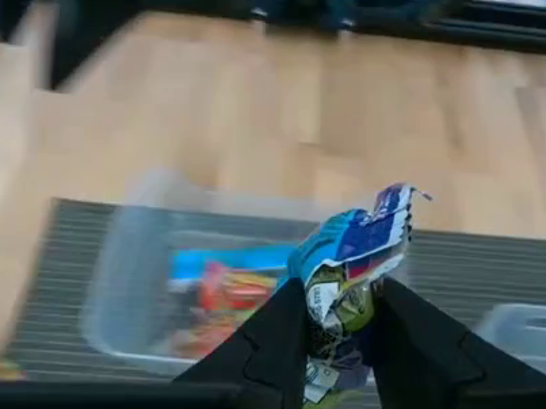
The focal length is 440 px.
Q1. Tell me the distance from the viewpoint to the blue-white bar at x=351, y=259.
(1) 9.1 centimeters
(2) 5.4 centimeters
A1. (1)

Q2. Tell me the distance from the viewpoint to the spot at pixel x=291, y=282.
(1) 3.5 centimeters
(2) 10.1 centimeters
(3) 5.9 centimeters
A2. (2)

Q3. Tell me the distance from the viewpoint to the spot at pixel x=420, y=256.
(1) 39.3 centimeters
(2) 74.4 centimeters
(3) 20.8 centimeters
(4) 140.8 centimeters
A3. (1)

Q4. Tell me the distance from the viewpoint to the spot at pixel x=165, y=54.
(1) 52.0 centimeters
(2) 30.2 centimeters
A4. (1)

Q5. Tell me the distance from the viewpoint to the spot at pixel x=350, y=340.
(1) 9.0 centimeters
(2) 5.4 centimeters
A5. (1)

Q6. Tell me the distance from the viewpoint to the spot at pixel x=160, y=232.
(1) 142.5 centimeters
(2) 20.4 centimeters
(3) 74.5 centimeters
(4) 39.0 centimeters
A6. (4)

